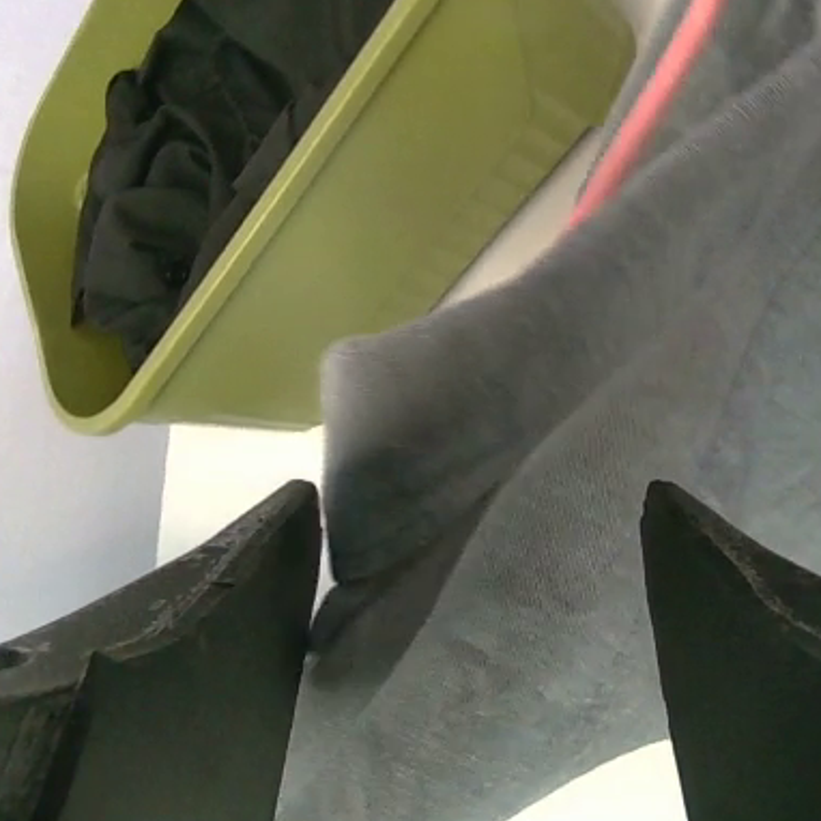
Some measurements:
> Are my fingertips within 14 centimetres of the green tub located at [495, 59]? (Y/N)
N.
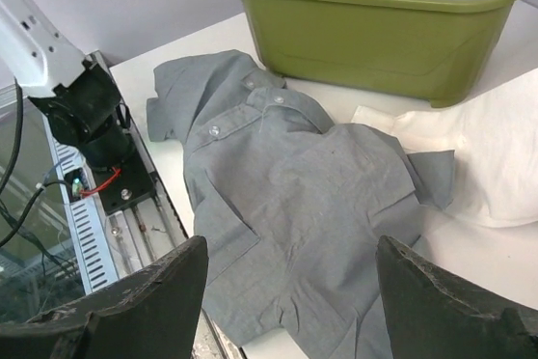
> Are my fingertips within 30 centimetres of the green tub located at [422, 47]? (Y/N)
N.
